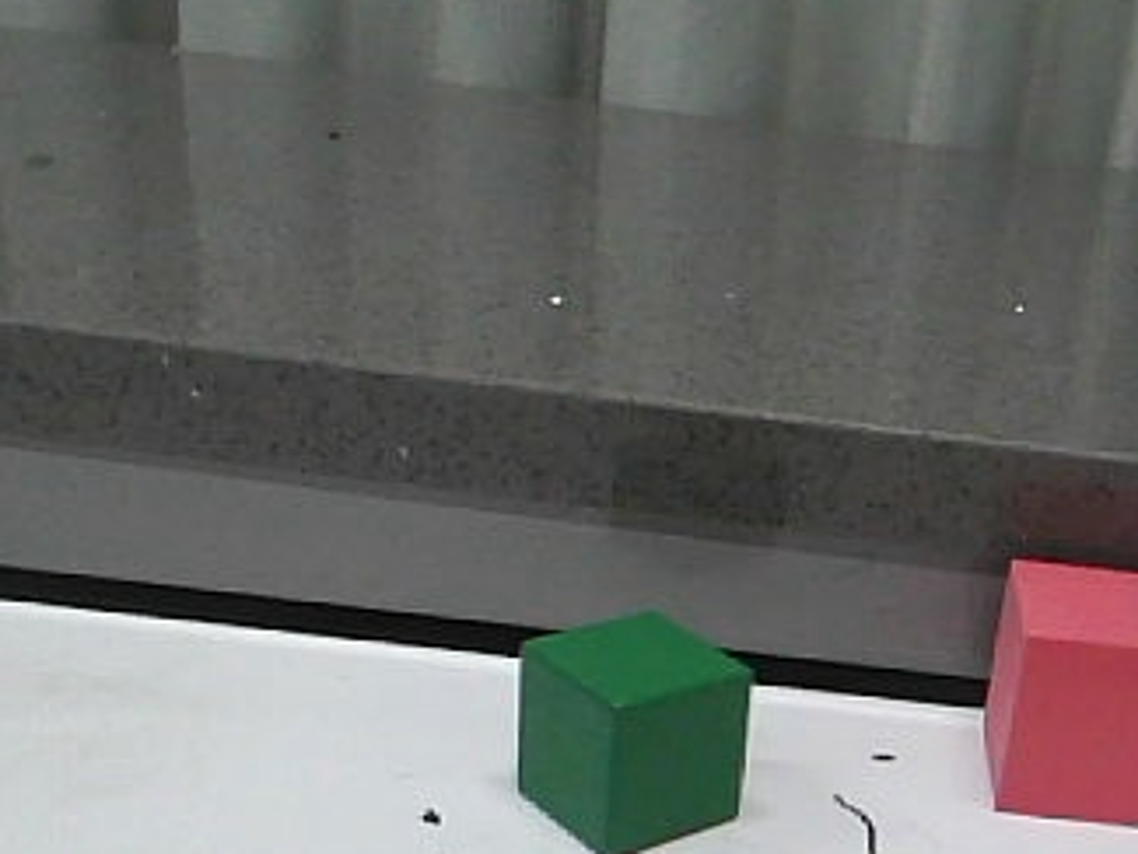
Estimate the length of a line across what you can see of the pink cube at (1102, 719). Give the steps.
True span ≈ 8.0 cm
Endpoints: (1091, 817), (1119, 570)
Span in the image = √((1119 − 1091)² + (817 − 570)²) = 249 px
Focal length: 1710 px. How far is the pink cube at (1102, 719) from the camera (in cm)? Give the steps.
Depth = focal length × true span ÷ span in the image = 1710 × 8.0 ÷ 249 = 54.9 cm
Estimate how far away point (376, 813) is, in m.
0.48
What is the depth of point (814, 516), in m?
0.56
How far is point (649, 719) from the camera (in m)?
0.46
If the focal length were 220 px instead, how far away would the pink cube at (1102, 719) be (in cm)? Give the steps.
Depth = focal length × true span ÷ span in the image = 220 × 8.0 ÷ 249 = 7.1 cm
